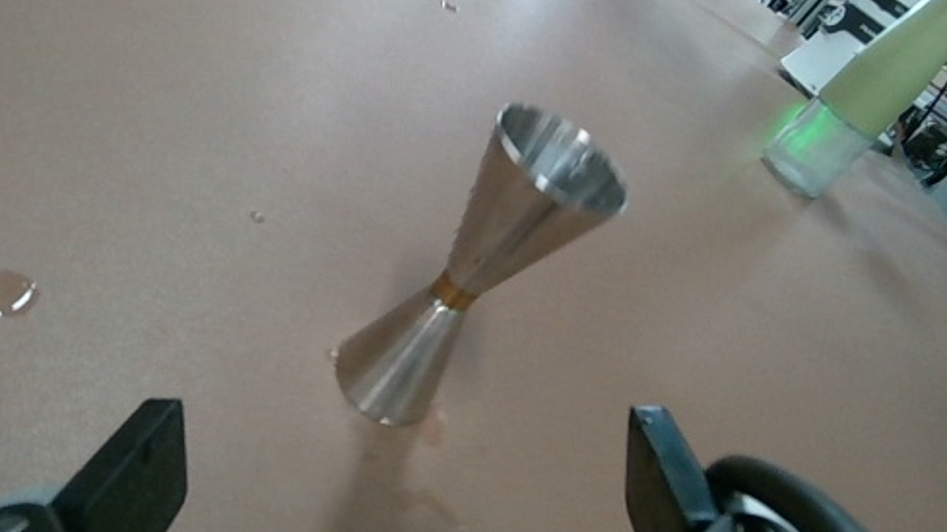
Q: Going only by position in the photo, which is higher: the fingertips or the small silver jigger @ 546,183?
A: The small silver jigger @ 546,183 is higher in the photo.
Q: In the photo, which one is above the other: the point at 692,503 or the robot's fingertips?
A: In the photo, the robot's fingertips are above the point at 692,503.
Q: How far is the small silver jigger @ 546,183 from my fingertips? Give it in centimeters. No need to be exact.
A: That's about 8 cm.
